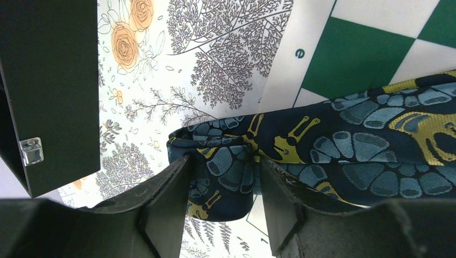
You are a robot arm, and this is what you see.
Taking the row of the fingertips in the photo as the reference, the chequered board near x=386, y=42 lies above it.
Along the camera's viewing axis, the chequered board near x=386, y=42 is 10.1 centimeters out.
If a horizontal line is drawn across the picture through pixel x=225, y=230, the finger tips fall above it.
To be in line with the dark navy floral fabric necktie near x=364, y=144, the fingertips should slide 6.5 centimeters right.
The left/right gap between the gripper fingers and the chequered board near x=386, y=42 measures 7.2 centimeters right.
